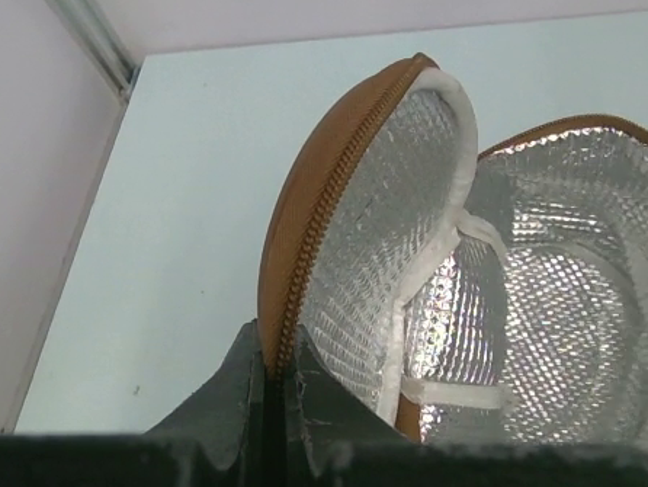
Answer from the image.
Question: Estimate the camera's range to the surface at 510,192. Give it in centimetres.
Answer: Around 23.2 centimetres.

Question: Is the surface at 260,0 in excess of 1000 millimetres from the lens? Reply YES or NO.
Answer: NO

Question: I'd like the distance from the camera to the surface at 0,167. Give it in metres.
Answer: The surface at 0,167 sits about 0.488 metres away.

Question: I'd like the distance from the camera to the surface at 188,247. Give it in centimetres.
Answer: It's 49.5 centimetres away.

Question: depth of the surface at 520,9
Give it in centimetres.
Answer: Maybe 53.4 centimetres.

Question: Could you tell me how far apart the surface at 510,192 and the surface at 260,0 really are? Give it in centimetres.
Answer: That's roughly 40.7 centimetres.

